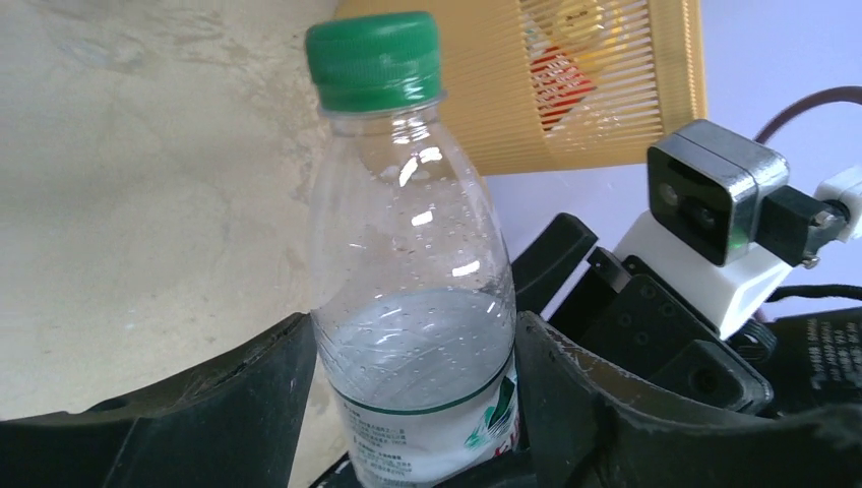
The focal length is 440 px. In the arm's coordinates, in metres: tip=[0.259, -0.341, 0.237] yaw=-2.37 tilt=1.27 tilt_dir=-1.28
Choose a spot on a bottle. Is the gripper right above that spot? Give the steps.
Bottle: at (408, 259)
Where the gripper would land: (125, 319)
Offset right in the picture ≈ -0.030 m, ignoring height (the point only appears right of the landing spot because of the viewpoint)
Offset up in the picture ≈ 0.015 m
Picture right, in the arm's axes = (cos(yaw), sin(yaw)) = (cos(-2.37), sin(-2.37)) = (-0.717, -0.697)
Picture up, in the arm's axes = (-sin(yaw), cos(yaw)) = (0.697, -0.717)
Move = offset right × picture right + offset up × picture up = -0.030 × (-0.717, -0.697) + 0.015 × (0.697, -0.717) = (0.032, 0.010) m
Target = tip + move = (0.259, -0.341) + (0.032, 0.010) = (0.291, -0.331) m
Length of the move = √(0.032² + 0.010²) = 0.034 m
Lined up (within 0.02 m)? 0.034 ≥ 0.02, so no
